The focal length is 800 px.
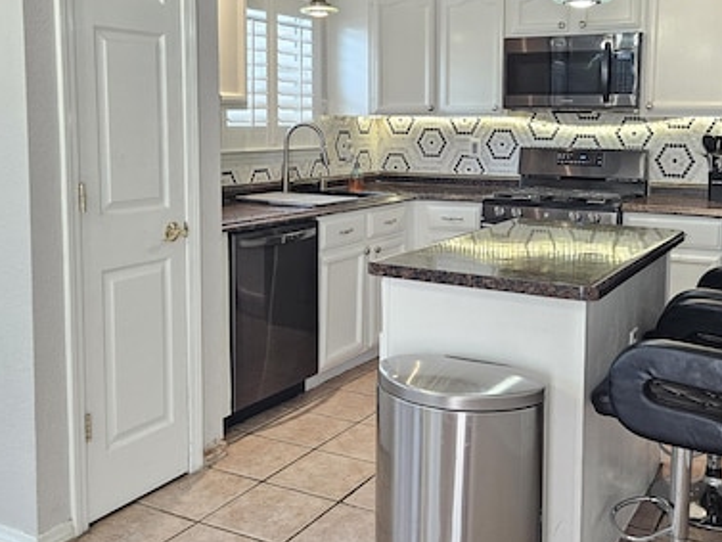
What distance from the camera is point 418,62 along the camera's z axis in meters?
4.83

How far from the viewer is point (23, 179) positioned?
8.03ft

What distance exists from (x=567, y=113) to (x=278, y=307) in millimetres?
2342

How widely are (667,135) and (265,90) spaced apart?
7.78 feet

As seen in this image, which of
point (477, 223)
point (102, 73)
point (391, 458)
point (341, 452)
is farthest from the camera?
point (477, 223)

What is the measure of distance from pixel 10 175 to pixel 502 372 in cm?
158

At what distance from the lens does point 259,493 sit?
3.04m

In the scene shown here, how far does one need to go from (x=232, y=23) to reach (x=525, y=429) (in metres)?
2.41

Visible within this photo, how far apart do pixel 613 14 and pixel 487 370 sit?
2.88m

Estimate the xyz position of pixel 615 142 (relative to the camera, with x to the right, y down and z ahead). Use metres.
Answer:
(1.56, -0.79, 4.74)

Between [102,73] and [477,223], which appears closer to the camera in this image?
[102,73]

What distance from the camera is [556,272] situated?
7.26 ft

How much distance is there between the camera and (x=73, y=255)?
2.60 m

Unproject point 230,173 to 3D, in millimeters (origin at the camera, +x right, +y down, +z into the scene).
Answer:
(-685, -522, 4243)

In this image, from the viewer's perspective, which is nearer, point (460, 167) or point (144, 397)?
point (144, 397)

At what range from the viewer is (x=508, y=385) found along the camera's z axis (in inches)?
80.2

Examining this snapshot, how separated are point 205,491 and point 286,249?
1111 millimetres

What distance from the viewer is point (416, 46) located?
4.81 metres

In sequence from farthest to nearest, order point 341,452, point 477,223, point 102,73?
point 477,223, point 341,452, point 102,73

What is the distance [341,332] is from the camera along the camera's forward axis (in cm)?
419

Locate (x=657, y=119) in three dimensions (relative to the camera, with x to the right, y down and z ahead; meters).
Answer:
(1.78, -0.91, 4.60)

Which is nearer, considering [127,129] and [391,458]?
[391,458]

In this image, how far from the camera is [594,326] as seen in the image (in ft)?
7.20
